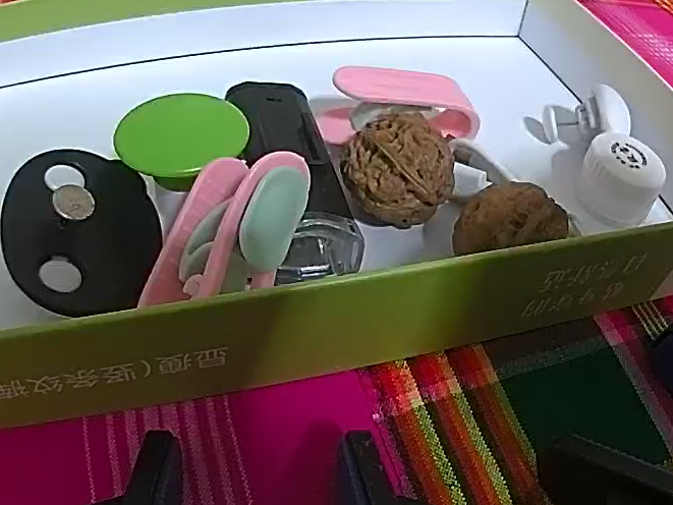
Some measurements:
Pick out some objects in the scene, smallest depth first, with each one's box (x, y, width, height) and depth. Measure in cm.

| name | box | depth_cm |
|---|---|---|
| pink clip | [137, 157, 111, 150] | 13.8 |
| black oval object | [0, 149, 162, 168] | 14.8 |
| green round lid | [114, 93, 135, 94] | 14.9 |
| pink clip | [317, 66, 164, 80] | 17.7 |

